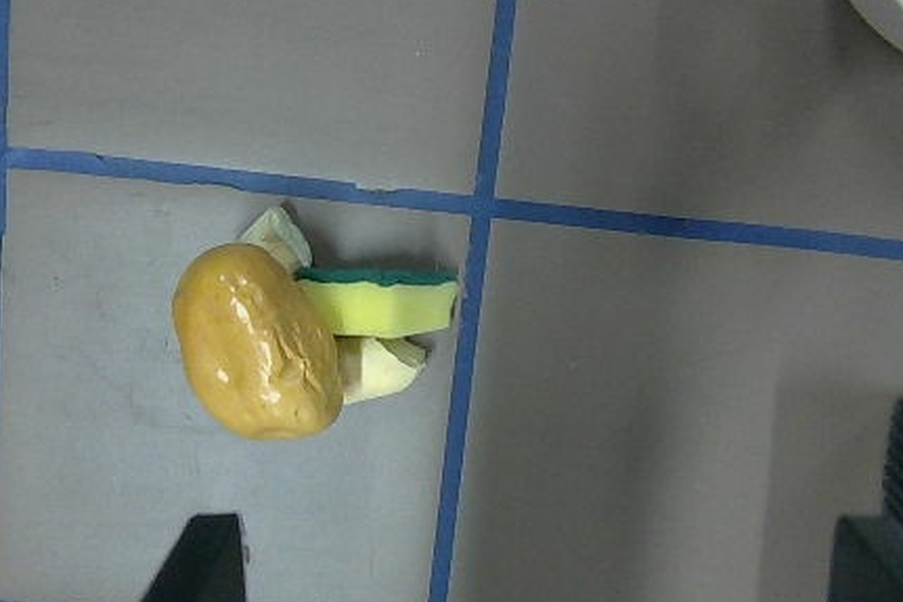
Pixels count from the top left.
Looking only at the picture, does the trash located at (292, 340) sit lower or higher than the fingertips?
Higher
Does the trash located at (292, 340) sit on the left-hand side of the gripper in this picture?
Yes
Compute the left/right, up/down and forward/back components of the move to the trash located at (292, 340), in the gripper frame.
Left: 9.1 cm, then down: 2.9 cm, then forward: 25.3 cm
